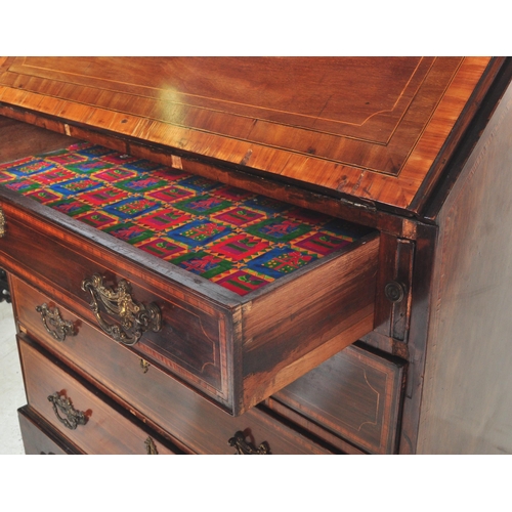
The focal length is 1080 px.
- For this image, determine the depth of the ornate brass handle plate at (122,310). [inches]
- 50.5 inches
